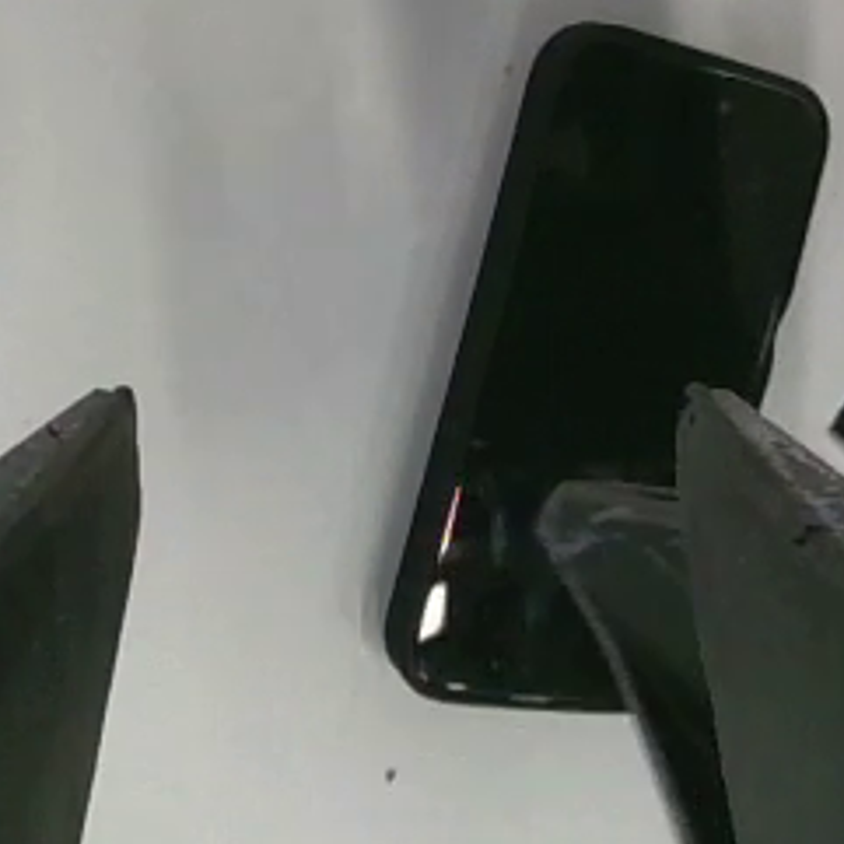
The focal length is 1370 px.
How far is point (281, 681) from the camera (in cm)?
29.3
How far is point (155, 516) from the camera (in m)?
0.275
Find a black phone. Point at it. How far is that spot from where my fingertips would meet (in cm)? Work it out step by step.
Where the fingertips would meet: at (395, 409), depth ≈ 14.9 cm
Black phone: at (660, 194), depth ≈ 29.5 cm
Ahead = object depth - fingertip depth = 29.5 - 14.9 = 14.6 cm
Right of the fingertips ≈ 5.5 cm
Down from the fingertips ≈ -2.9 cm
Total distance = sqrt(ahead^2 + right^2 + down^2) = sqrt(14.6^2 + 5.5^2 + (-2.9)^2) = 15.9 cm
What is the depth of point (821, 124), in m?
0.310
